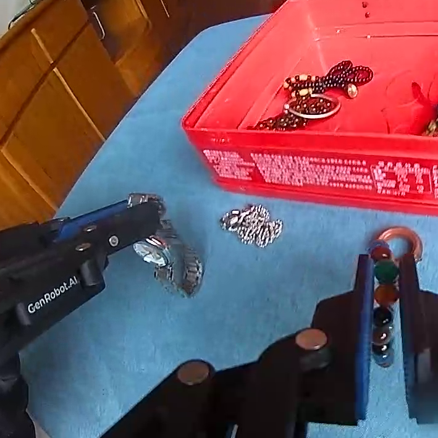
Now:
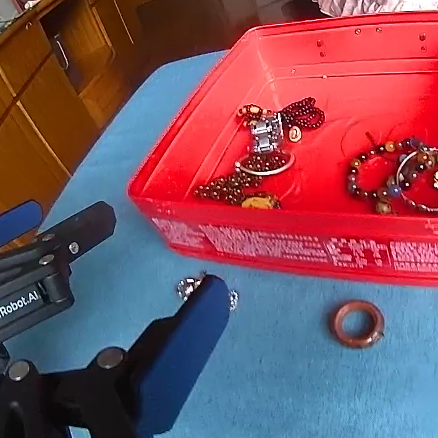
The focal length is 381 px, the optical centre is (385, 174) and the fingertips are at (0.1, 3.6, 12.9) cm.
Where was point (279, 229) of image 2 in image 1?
[329, 153]
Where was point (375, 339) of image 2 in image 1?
[414, 261]
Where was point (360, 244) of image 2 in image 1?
[405, 169]
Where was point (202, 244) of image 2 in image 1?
[250, 176]
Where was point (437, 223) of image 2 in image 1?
out of view
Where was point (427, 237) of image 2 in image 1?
out of view
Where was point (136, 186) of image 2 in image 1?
[190, 120]
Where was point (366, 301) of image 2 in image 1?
[407, 227]
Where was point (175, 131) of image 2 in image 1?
[228, 74]
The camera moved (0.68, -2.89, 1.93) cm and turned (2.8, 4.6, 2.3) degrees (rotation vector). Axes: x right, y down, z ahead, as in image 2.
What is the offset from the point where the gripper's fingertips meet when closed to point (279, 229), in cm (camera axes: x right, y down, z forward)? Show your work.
In image 1: (329, 153)
Lens distortion: small
With the camera's turn undone = (329, 153) rotated by (-2.8, -4.6, -2.3) degrees = (297, 174)
Parallax in y = 174 - 229 = -55 px
Pixels from centre = 174 - 174 = 0 px
Depth = (focal length * move down - pixels from centre * move ahead) / parallax = (381 * (-2.89) - 0 * 1.93) / (-55) = (-1101.09 - 0) / (-55) = -1101.09 / (-55) = 20.0 cm
Right of the camera ~ -5.8 cm
Down from the camera ~ 3.0 cm
From the fingertips = (right, down, depth) - fingertips = (-5.8, 3.0, 20.0) - (0.1, 3.6, 12.9) = (-5.9, -0.6, 7.1) cm
Between the fingers? no
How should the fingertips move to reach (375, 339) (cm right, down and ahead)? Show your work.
In image 1: (414, 261)
Lens distortion: too large to triangulate
Depth ~ 19.2 cm
Right of the camera ~ -0.5 cm
Down from the camera ~ 8.9 cm
From the fingertips = (right, down, depth) - fingertips = (-0.5, 8.9, 19.2) - (0.1, 3.6, 12.9) = (-0.6, 5.3, 6.3) cm
Between the fingers? no
